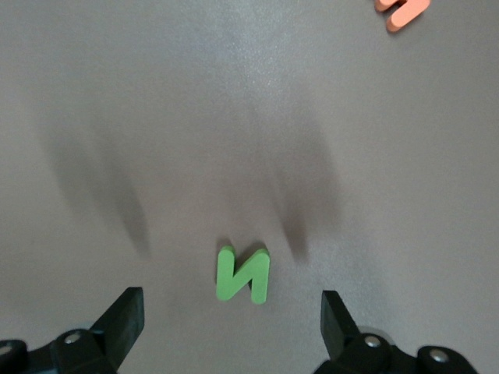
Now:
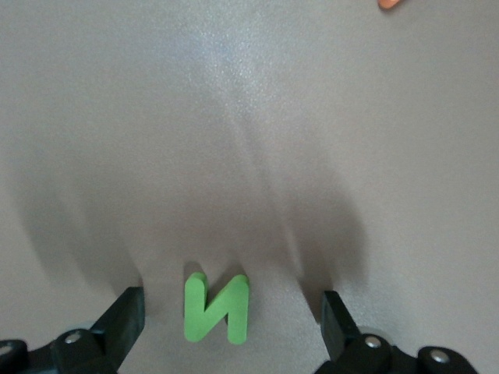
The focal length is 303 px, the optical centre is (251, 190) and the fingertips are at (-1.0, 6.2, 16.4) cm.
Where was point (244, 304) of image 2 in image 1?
[265, 272]
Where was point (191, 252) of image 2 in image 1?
[222, 229]
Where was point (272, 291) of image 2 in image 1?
[287, 263]
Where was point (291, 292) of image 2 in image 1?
[303, 264]
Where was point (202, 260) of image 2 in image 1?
[230, 236]
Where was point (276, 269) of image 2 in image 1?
[291, 246]
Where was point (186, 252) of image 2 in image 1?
[218, 229]
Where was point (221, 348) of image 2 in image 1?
[244, 307]
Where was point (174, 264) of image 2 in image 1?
[208, 238]
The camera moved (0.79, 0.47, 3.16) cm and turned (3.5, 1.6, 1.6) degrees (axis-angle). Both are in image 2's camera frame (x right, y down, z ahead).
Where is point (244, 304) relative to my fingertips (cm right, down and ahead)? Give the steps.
Match in image 1: (265, 272)
Lens distortion: small
Without the rotation = (265, 272) rotated by (-3.5, -1.6, -1.6) degrees = (259, 292)
Disparity in x = 259 − 244 = 15 px
Pixels from centre = 259 − 251 = 8 px
Depth = (focal length × move right − pixels from centre × move ahead) ÷ disparity = (303 × 0.79 − 8 × 3.16) ÷ 15 = (239.37 − 25.28) ÷ 15 = 214.09 ÷ 15 = 14.3 cm
Right of the camera = (x − centre x) × depth ÷ focal length = (244 − 251) × 14.3 ÷ 303 = -0.3 cm
Down from the camera = (y − centre y) × depth ÷ focal length = (304 − 190) × 14.3 ÷ 303 = 5.4 cm
Offset = (right, down, depth) − fingertips = (-0.3, 5.4, 14.3) − (-1.0, 6.2, 16.4) = (0.7, -0.8, -2.1) cm
Between the fingers? yes
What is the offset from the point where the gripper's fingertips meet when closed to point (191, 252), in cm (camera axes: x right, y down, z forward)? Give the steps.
Match in image 1: (222, 229)
Lens distortion: small
Without the rotation = (222, 229) rotated by (-3.5, -1.6, -1.6) degrees = (214, 249)
Disparity in x = 214 − 191 = 23 px
Pixels from centre = 214 − 251 = -37 px
Depth = (focal length × move right − pixels from centre × move ahead) ÷ disparity = (303 × 0.79 − (-37) × 3.16) ÷ 23 = (239.37 − (-116.92)) ÷ 23 = 356.29 ÷ 23 = 15.5 cm
Right of the camera = (x − centre x) × depth ÷ focal length = (191 − 251) × 15.5 ÷ 303 = -3.1 cm
Down from the camera = (y − centre y) × depth ÷ focal length = (252 − 190) × 15.5 ÷ 303 = 3.2 cm
Offset = (right, down, depth) − fingertips = (-3.1, 3.2, 15.5) − (-1.0, 6.2, 16.4) = (-2.1, -3.0, -0.9) cm
Between the fingers? no
